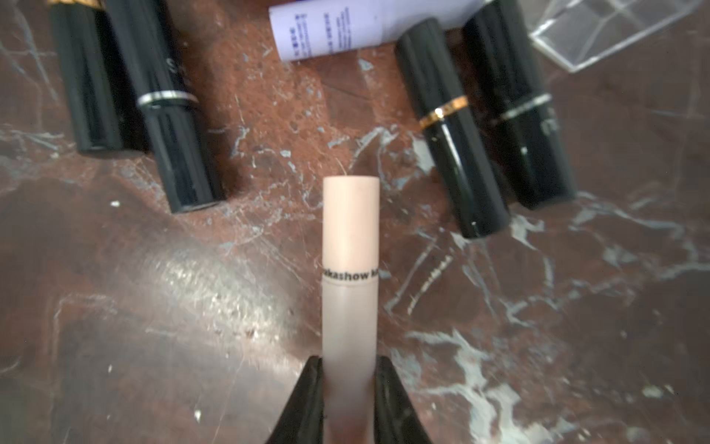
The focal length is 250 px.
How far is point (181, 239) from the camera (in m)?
0.11
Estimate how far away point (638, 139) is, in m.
0.11
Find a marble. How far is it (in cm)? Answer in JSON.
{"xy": [545, 332], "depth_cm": 12.0}
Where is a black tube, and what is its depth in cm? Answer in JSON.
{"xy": [440, 102], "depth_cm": 9.2}
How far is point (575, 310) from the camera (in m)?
0.12
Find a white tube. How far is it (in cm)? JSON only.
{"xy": [351, 193], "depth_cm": 7.3}
